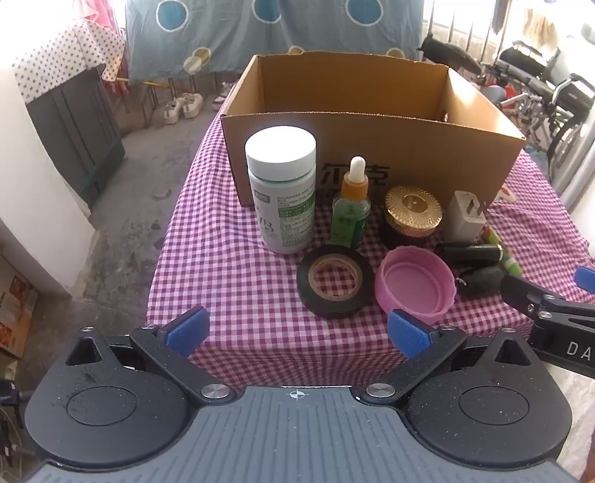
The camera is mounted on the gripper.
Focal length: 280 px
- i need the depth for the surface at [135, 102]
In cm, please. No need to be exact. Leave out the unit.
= 137
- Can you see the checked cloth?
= Yes
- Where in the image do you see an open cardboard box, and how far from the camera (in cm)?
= [372, 160], 24 cm
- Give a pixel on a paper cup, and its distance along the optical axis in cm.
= Not in the image
